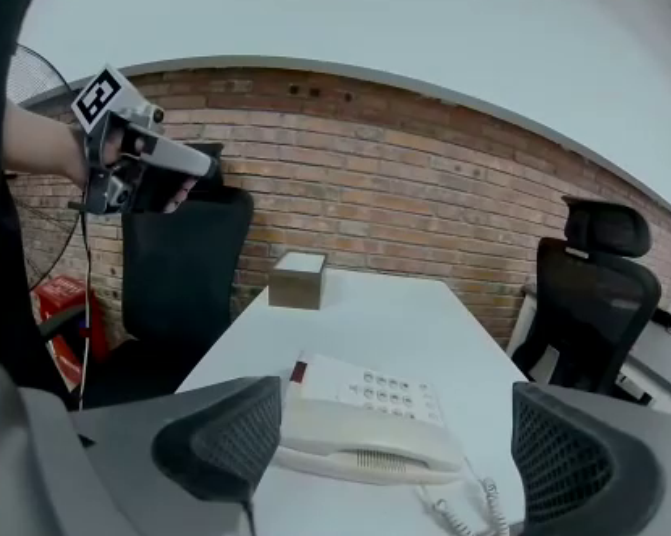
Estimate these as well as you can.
Q: From the camera, how far is the spot at pixel 498,299?
a. 10 in
b. 19 in
c. 38 in
d. 76 in
A: c
Q: how far is it the spot at pixel 476,391 to the spot at pixel 311,160
a. 22 in
b. 33 in
c. 75 in
d. 50 in
A: b
Q: How far away does the spot at pixel 419,217 sit from the point where this was shot?
a. 67 in
b. 35 in
c. 18 in
A: b
Q: Report the depth value at the spot at pixel 484,92.
a. 24 in
b. 47 in
c. 12 in
A: a
